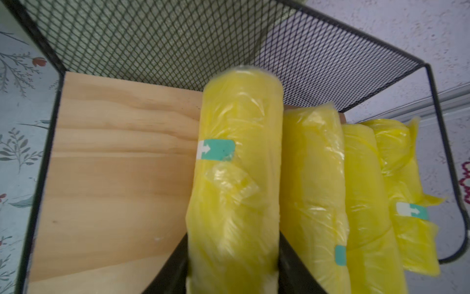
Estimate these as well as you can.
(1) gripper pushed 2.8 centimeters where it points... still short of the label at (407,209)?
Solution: Yes
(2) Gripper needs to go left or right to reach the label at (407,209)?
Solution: Right
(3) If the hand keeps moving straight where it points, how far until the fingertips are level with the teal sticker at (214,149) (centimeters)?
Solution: 0.9 centimeters
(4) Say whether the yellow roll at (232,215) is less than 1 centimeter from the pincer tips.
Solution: No
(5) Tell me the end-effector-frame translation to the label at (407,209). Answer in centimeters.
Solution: Right: 15.1 centimeters; down: 2.4 centimeters; forward: 4.3 centimeters
